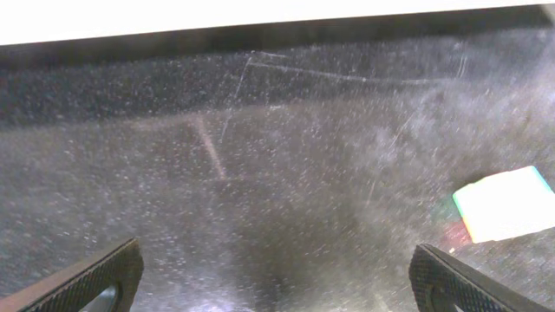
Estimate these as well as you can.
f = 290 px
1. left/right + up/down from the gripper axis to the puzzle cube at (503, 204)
Shift 202 millimetres right and 83 millimetres down.
